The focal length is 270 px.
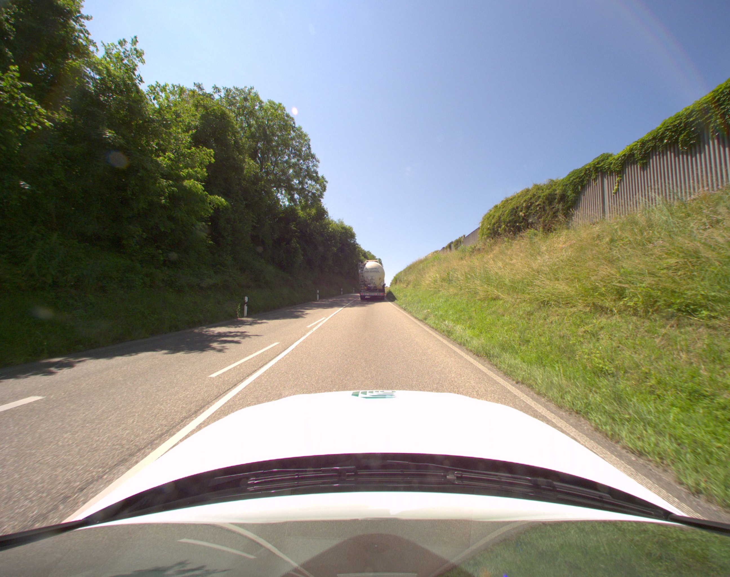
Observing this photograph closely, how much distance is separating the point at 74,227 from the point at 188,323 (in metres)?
4.79

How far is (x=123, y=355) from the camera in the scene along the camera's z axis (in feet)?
20.4

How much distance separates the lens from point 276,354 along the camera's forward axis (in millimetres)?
6259

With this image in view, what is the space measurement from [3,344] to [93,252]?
5275mm

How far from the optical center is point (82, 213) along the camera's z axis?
9647mm

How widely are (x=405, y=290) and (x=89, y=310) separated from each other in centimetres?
2397

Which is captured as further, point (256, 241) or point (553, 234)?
point (256, 241)

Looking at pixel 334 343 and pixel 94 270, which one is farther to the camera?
pixel 94 270

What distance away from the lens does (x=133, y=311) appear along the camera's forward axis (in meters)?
9.23

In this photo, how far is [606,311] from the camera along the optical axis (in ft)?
19.6

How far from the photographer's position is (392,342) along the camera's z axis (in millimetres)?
7613

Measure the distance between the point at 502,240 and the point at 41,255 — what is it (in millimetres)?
19012

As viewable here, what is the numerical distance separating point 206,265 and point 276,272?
9747mm

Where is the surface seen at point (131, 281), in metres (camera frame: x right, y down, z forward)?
(-8.89, -0.18, 10.18)

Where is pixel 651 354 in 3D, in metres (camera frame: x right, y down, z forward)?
(4.32, 1.02, 4.20)

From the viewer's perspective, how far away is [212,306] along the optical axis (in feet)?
42.4

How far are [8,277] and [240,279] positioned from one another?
10226 mm

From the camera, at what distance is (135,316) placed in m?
9.18

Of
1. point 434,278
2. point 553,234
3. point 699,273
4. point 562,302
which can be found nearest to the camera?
point 699,273

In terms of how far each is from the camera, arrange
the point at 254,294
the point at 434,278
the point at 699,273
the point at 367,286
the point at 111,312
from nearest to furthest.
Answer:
the point at 699,273 < the point at 111,312 < the point at 254,294 < the point at 434,278 < the point at 367,286

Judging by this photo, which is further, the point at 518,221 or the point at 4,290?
the point at 518,221

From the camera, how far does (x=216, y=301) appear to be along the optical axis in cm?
1388

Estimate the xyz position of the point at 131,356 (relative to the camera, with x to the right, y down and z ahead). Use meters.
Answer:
(-5.33, 1.53, 6.11)
